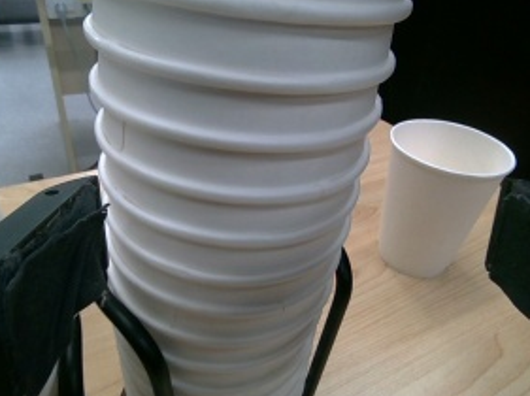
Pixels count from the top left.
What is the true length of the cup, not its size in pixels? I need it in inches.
Approximately 5.0 inches.

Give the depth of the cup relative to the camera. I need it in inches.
Approximately 13.5 inches.

